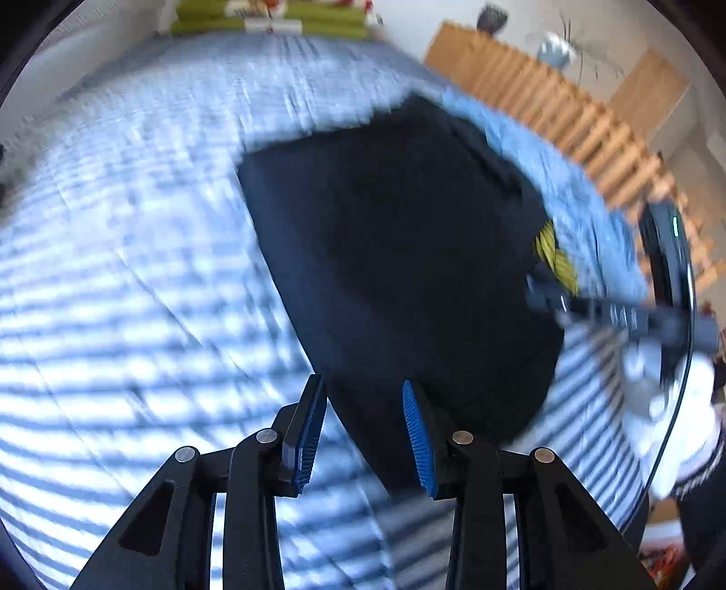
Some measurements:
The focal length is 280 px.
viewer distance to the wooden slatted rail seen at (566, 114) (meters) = 0.48
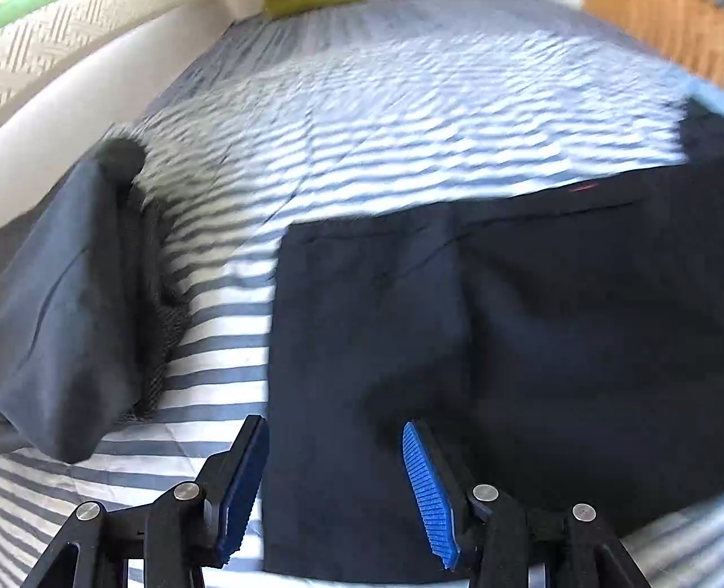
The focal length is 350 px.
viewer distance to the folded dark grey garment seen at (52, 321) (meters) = 0.15
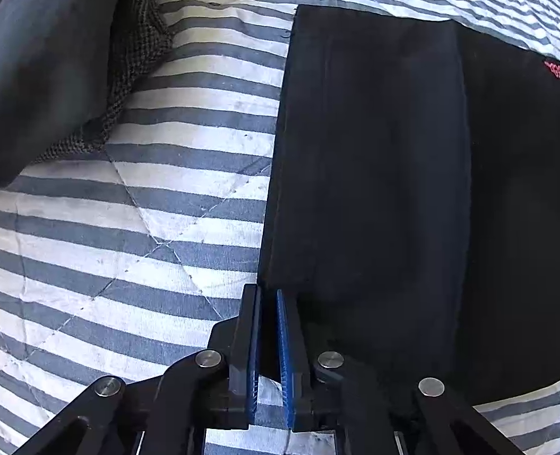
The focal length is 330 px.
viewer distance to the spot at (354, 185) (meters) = 0.14
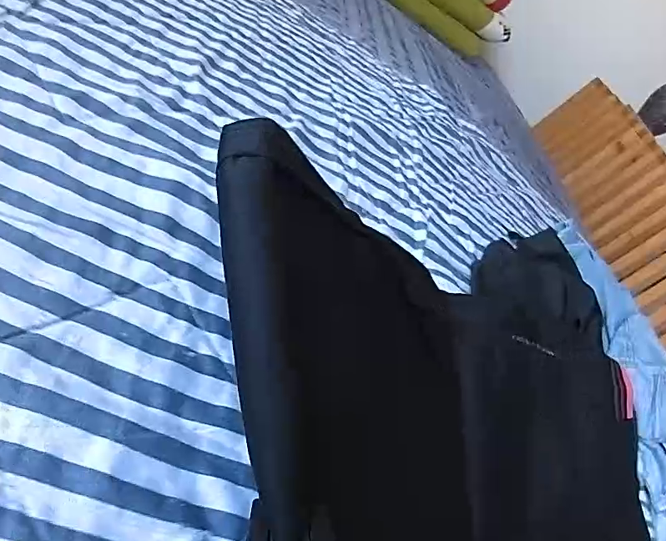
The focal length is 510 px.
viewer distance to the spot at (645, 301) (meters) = 0.93
